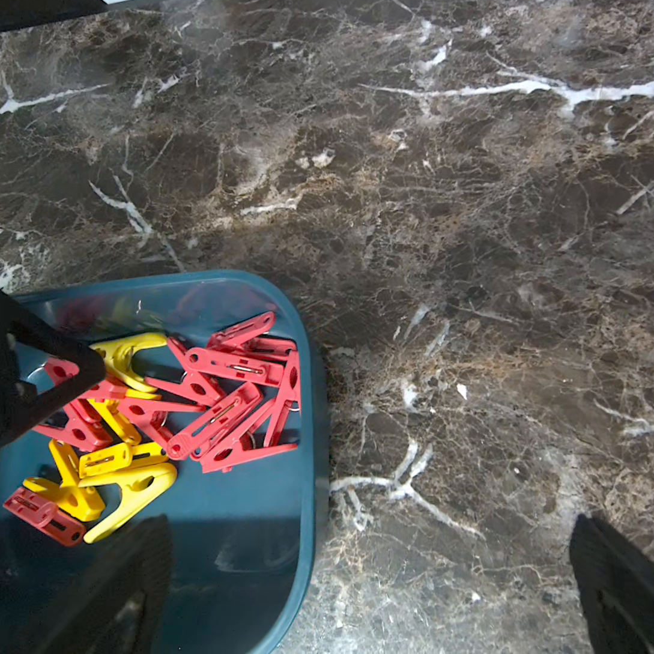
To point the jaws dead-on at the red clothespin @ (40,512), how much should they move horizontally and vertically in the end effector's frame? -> 19.5 centimetres to the left, 12.1 centimetres down
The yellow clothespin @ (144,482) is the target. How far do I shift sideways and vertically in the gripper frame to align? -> 13.7 centimetres to the left, 11.1 centimetres down
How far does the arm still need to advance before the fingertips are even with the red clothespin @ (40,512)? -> 9.7 centimetres
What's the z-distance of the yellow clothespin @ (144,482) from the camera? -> 24.4 centimetres
